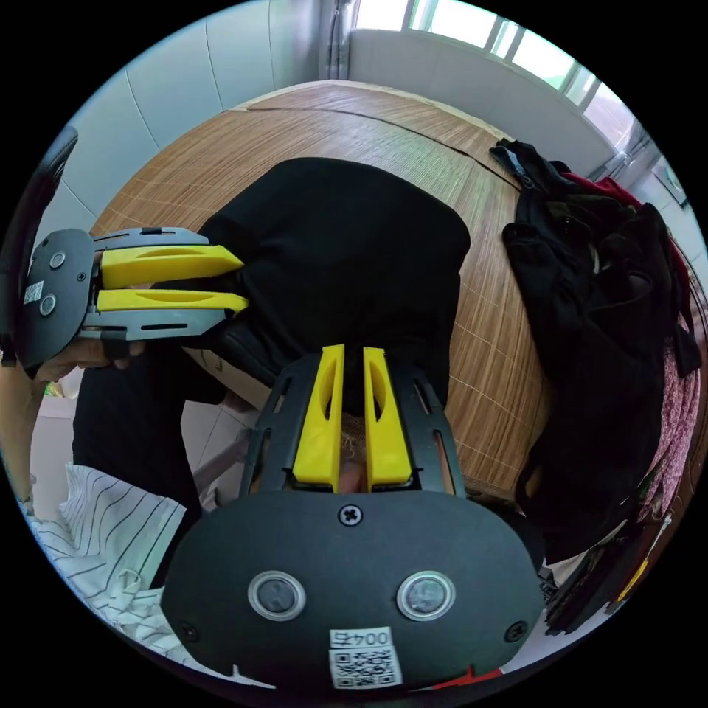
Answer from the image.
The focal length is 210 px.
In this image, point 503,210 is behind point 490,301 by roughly 6.9 centimetres.
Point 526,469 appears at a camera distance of 26.3 centimetres.
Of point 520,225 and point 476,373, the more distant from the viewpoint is point 520,225.
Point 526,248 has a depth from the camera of 32.7 centimetres.
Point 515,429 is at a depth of 28.6 centimetres.
